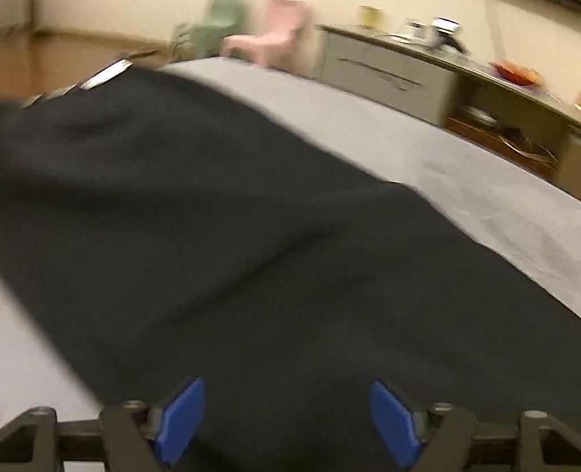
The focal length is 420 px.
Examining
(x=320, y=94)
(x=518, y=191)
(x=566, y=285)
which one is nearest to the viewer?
(x=566, y=285)

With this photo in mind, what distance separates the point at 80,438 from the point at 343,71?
1807 millimetres

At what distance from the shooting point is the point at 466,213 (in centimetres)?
38.2

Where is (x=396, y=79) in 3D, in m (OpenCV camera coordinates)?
(0.414, -0.630, 1.553)

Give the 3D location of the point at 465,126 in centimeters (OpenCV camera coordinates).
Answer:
(66.7, -44.0, 148.8)

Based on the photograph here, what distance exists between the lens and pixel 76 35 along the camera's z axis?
320.8 centimetres

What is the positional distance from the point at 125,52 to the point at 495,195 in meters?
2.880

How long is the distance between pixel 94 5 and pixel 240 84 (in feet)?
11.170

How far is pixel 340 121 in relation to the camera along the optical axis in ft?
1.761

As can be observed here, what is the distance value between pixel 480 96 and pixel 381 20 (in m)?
0.607

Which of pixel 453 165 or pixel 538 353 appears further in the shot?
pixel 453 165

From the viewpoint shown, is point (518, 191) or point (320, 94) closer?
point (518, 191)

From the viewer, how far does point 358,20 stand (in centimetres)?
185.7

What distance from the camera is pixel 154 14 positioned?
102.63 inches

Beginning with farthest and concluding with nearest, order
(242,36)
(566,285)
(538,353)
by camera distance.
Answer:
1. (242,36)
2. (566,285)
3. (538,353)

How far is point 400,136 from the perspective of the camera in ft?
1.725

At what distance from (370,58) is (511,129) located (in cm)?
62.9

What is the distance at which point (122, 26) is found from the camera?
2870mm

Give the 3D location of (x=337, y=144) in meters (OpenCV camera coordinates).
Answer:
(0.052, -0.105, 0.468)

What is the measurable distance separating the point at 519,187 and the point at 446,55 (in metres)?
1.274

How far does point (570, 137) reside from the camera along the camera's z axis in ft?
3.905

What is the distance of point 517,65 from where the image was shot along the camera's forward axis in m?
1.426
